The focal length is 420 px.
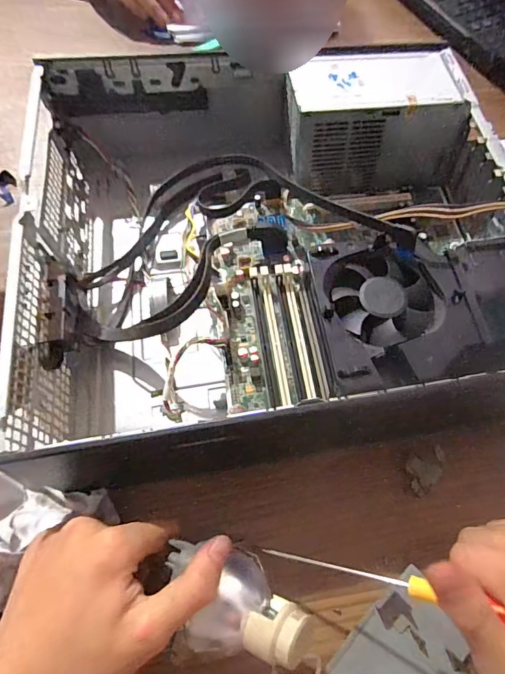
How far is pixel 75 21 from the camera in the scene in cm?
59.4

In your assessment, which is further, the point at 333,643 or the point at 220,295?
the point at 220,295

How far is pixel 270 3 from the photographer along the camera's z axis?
2.671 feet

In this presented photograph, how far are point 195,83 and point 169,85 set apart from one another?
0.077 ft

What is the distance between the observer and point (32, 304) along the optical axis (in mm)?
314

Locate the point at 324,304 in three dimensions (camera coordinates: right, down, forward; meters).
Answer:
(0.054, -0.022, 0.300)

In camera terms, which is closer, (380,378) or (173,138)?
(380,378)

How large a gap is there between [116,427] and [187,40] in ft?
1.728

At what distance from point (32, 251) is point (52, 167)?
0.111 meters

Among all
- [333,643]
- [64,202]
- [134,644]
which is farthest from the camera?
[64,202]

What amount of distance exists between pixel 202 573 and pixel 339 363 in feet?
0.474

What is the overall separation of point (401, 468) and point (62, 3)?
67.6 centimetres

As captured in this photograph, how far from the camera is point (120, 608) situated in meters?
0.210

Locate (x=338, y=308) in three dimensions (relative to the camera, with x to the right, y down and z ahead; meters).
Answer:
(0.064, -0.020, 0.299)

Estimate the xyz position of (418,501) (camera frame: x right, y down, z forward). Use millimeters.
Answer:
(127, 125, 297)

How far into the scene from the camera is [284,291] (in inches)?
14.60

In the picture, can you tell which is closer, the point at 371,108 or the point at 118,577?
the point at 118,577

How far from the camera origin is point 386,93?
1.220 ft

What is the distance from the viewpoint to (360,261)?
0.316 m

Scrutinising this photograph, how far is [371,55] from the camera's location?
15.80 inches

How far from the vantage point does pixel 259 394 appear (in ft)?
1.090

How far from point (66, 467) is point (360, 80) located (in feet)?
1.285

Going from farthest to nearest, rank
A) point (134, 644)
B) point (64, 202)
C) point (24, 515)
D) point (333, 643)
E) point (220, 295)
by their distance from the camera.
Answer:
point (64, 202), point (220, 295), point (24, 515), point (333, 643), point (134, 644)
